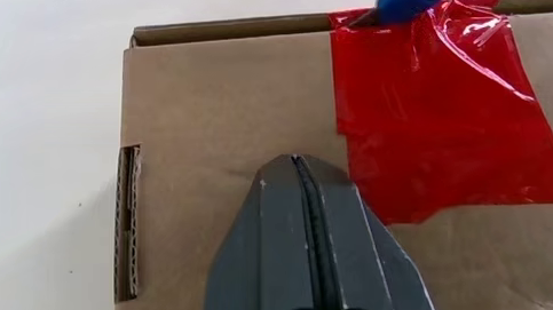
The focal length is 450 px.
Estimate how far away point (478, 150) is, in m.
0.101
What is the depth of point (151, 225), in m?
0.097
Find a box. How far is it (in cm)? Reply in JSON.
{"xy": [528, 284], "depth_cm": 9.1}
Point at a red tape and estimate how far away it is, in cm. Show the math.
Location: (443, 124)
Edges: (338, 122), (533, 94)
Apparent span = sqrt((533 - 338)**2 + (122 - 94)**2) = 197 px
True span ~ 4.7 cm
Depth = focal length * true span / apparent span = 450 * 4.7 / 197 = 10.7 cm
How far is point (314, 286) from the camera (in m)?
0.060
